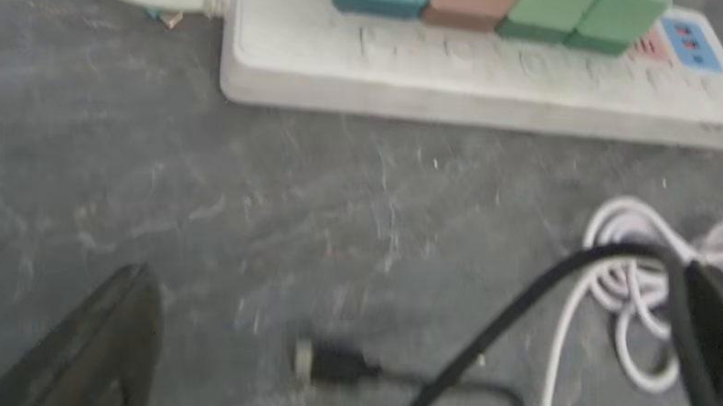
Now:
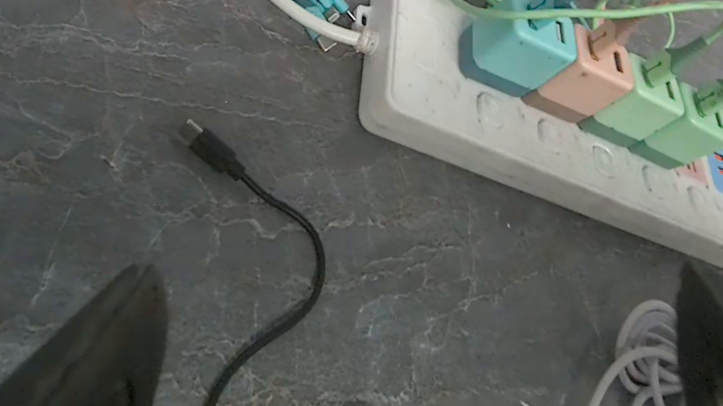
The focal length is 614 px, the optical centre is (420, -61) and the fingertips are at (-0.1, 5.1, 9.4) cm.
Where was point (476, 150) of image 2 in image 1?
[368, 88]
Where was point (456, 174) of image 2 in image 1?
[360, 123]
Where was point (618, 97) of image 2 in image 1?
out of view
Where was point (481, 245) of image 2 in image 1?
[401, 193]
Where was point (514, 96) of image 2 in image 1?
[407, 18]
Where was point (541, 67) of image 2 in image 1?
out of view
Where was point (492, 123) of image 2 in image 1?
[380, 54]
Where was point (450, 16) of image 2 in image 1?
out of view
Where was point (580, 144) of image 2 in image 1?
[502, 52]
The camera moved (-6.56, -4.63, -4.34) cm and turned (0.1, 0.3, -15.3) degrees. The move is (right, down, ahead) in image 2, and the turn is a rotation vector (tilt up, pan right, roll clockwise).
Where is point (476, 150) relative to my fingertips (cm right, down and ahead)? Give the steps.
Match in image 1: (368, 88)
Lens distortion: small
Without the rotation = (368, 88) rotated by (-0.1, -0.3, 15.3) degrees = (327, 70)
Parallax in x = 327 - 476 = -149 px
Pixels from centre = 327 - 420 = -93 px
Depth = (focal length * move right - pixels from centre * move ahead) / parallax = (614 * (-6.56) - (-93) * (-4.34)) / (-149) = (-4027.84 - 403.62) / (-149) = -4431.46 / (-149) = 29.7 cm
Right of the camera ~ 2.7 cm
Down from the camera ~ 9.5 cm
From the fingertips = (right, down, depth) - fingertips = (2.7, 9.5, 29.7) - (-0.1, 5.1, 9.4) = (2.8, 4.4, 20.3) cm
Between the fingers? no
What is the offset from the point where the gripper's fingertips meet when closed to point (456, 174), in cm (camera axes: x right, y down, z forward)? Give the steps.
Match in image 1: (360, 123)
Lens distortion: small
Without the rotation = (360, 123) rotated by (-0.1, -0.3, 15.3) degrees = (310, 101)
Parallax in x = 310 - 456 = -146 px
Pixels from centre = 310 - 420 = -110 px
Depth = (focal length * move right - pixels from centre * move ahead) / parallax = (614 * (-6.56) - (-110) * (-4.34)) / (-146) = (-4027.84 - 477.4) / (-146) = -4505.24 / (-146) = 30.9 cm
Right of the camera ~ 1.8 cm
Down from the camera ~ 11.0 cm
From the fingertips = (right, down, depth) - fingertips = (1.8, 11.0, 30.9) - (-0.1, 5.1, 9.4) = (1.9, 5.9, 21.5) cm
Between the fingers? no
